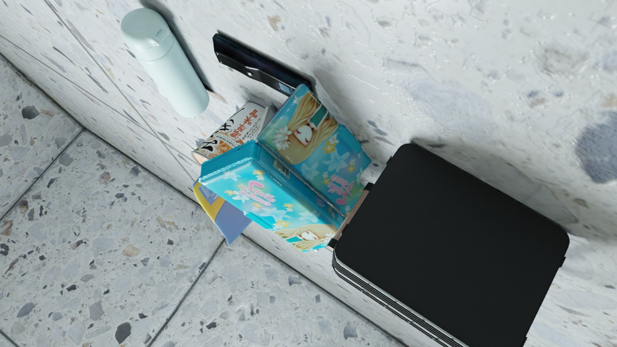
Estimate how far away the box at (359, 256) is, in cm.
85.5
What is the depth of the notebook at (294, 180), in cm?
70.4
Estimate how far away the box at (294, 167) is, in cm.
58.6
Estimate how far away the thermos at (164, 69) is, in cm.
70.2
